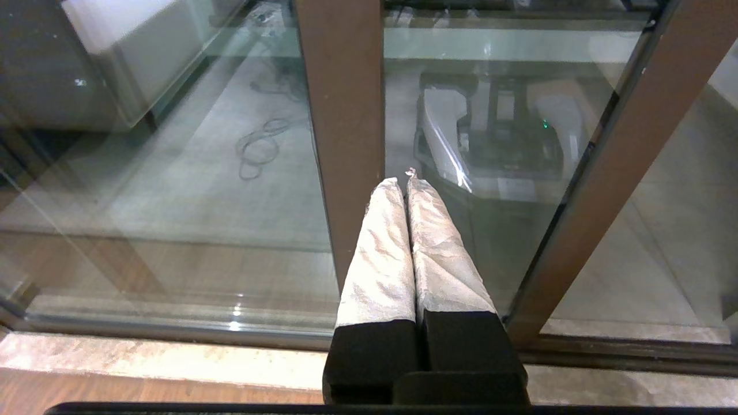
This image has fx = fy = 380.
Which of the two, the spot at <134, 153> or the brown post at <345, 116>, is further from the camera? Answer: spot at <134, 153>
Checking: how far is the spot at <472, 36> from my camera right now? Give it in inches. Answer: 17.4
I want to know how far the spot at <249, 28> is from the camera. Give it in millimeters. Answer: 441
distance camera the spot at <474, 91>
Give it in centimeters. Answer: 49.4
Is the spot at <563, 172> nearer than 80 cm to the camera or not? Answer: Yes
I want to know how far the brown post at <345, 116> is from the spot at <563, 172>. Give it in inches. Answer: 14.1
